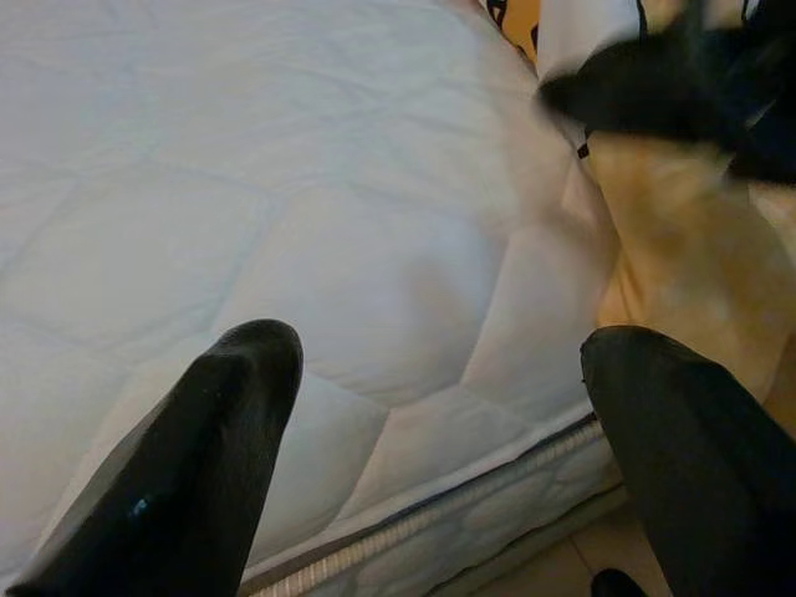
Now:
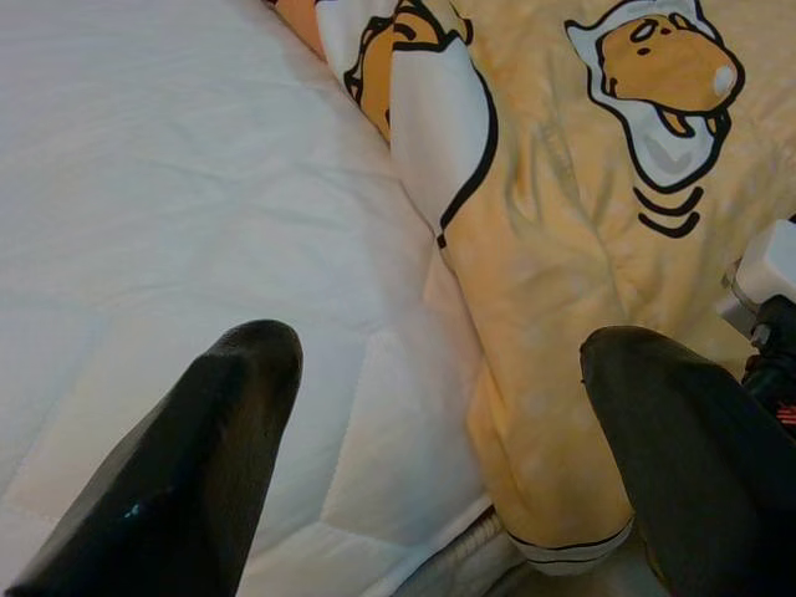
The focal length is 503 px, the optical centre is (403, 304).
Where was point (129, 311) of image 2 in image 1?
[297, 195]
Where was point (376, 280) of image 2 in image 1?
[516, 184]
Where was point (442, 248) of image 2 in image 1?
[582, 157]
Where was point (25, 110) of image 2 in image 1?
[194, 26]
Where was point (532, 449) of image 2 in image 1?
hidden
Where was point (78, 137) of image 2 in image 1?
[241, 50]
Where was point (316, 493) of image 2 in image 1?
[458, 359]
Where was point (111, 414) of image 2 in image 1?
[287, 275]
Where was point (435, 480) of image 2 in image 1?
[562, 366]
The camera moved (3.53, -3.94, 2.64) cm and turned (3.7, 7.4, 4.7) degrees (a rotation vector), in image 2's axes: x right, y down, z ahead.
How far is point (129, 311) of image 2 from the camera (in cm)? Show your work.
Match in image 1: (297, 195)
Lens distortion: small
Without the rotation = (297, 195) rotated by (-3.7, -7.4, -4.7) degrees = (221, 237)
Parallax in x = 221 - 129 = 92 px
Pixels from centre = 221 - 403 = -182 px
Depth = (focal length * move right - pixels from centre * move ahead) / parallax = (503 * 3.53 - (-182) * 2.64) / 92 = (1775.59 - (-480.48)) / 92 = 2256.07 / 92 = 24.5 cm
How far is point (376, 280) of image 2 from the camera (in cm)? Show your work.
Match in image 1: (516, 184)
Lens distortion: small
Without the rotation = (516, 184) rotated by (-3.7, -7.4, -4.7) degrees = (440, 214)
Parallax in y = 214 - 280 = -66 px
Pixels from centre = 214 - 304 = -90 px
Depth = (focal length * move down - pixels from centre * move ahead) / parallax = (503 * (-3.94) - (-90) * 2.64) / (-66) = (-1981.82 - (-237.6)) / (-66) = -1744.22 / (-66) = 26.4 cm
